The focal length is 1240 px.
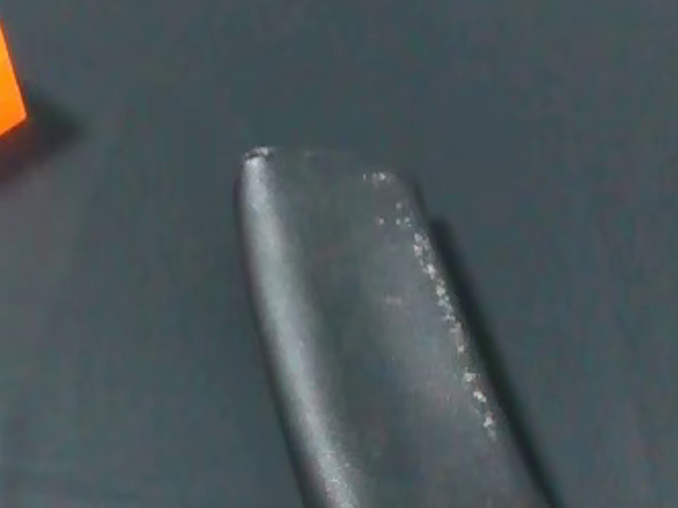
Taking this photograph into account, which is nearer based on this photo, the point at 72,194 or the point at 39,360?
the point at 39,360

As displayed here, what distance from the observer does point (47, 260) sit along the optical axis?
495mm

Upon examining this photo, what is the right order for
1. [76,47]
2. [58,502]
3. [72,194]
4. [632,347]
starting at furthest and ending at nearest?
1. [76,47]
2. [72,194]
3. [632,347]
4. [58,502]

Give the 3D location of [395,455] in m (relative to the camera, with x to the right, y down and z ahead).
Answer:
(0.018, 0.064, 0.394)

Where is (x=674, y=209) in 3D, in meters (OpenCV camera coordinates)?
(0.131, -0.017, 0.504)

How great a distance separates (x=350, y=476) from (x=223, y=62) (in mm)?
263

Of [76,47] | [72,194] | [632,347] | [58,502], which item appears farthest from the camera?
[76,47]

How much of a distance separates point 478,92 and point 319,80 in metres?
0.072

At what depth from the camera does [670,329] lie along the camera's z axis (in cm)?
45.8

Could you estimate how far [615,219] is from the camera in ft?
1.641

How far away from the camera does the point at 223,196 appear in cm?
51.9

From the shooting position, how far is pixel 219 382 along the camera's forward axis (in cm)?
44.7

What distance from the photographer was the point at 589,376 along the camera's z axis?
444 mm

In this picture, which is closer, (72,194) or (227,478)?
(227,478)

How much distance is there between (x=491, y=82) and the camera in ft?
1.862

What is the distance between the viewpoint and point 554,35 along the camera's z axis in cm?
59.1

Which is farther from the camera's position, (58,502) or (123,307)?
(123,307)

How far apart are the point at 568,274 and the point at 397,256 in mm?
70

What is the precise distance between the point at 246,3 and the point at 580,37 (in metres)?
0.161

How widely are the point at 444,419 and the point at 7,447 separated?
0.153 m

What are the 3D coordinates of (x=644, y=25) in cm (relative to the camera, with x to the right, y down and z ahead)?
(13.9, -10.4, 59.3)

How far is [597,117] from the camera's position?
1.793 feet

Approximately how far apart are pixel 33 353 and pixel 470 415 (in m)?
0.165
